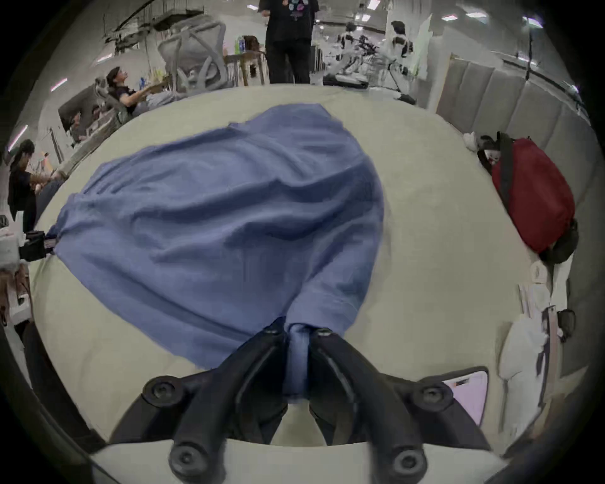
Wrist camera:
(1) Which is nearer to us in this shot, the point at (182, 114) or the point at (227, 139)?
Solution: Depth-wise, of the point at (182, 114) and the point at (227, 139), the nearer is the point at (227, 139).
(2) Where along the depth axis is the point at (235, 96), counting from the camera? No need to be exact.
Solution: Relative to the camera, the point at (235, 96) sits at a depth of 0.43 m.
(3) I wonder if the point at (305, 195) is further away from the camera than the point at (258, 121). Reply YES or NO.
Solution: NO
